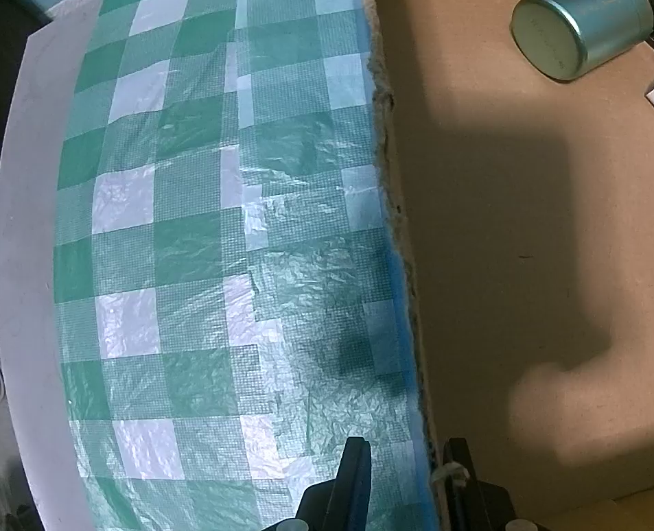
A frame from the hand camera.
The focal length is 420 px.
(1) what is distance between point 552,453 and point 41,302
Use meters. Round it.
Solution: Roughly 0.26 m.
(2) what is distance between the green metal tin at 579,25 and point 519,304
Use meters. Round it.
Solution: Roughly 0.12 m.
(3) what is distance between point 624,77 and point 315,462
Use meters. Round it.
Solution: Roughly 0.24 m.
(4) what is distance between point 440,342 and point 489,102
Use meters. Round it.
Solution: Roughly 0.11 m.
